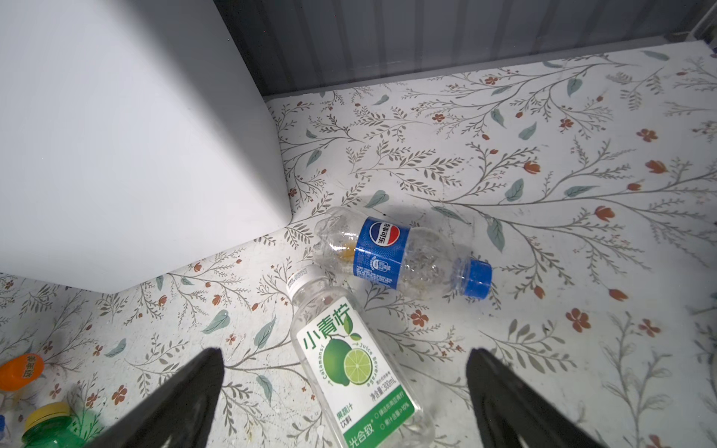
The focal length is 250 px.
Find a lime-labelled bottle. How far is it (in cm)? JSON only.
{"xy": [364, 394], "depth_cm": 18.5}
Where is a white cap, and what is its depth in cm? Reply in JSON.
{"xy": [310, 273], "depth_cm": 24.1}
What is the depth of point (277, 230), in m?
0.319
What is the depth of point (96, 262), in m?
0.266
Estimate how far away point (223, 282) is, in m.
0.302
